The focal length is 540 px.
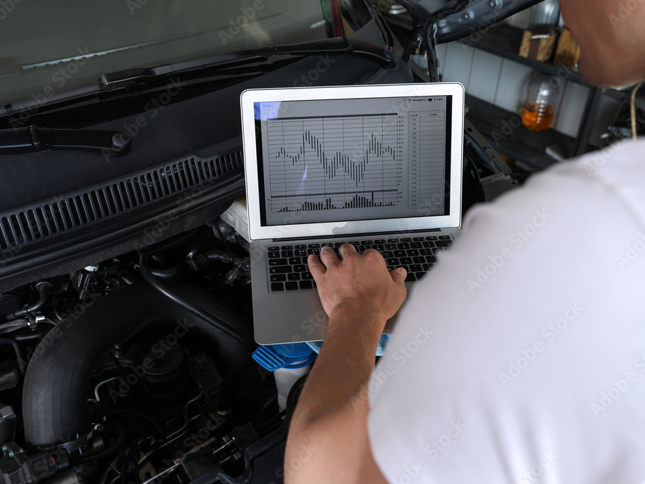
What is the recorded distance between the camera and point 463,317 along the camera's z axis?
1.24 ft

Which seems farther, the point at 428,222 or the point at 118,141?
the point at 428,222

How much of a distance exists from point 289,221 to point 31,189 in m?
0.44

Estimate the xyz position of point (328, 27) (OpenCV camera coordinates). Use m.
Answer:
(0.01, -0.50, 1.26)

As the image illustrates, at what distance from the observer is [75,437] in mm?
838

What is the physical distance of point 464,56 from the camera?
124 inches

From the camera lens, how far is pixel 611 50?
23.0 inches

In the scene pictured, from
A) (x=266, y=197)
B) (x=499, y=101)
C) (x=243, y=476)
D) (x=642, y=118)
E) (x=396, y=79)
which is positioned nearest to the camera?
(x=243, y=476)

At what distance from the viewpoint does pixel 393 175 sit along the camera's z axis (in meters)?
1.04

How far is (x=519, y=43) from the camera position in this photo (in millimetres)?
2679

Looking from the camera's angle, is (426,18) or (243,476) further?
(426,18)

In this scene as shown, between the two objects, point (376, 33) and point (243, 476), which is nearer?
point (243, 476)

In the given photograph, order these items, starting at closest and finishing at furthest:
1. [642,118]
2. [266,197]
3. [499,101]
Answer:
[266,197] < [642,118] < [499,101]

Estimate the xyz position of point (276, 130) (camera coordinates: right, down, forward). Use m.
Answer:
(-0.09, -0.21, 0.99)

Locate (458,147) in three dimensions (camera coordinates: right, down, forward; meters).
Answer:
(0.27, -0.19, 1.05)

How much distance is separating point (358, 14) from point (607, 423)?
1.21 m

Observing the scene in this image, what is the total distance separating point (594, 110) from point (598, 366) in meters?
2.31

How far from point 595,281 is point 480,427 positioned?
126 mm

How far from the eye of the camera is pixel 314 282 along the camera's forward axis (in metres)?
0.95

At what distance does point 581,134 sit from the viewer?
2439 mm

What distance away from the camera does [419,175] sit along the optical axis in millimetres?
1054

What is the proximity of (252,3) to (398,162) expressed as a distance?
0.50 meters

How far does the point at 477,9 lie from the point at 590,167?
930 mm
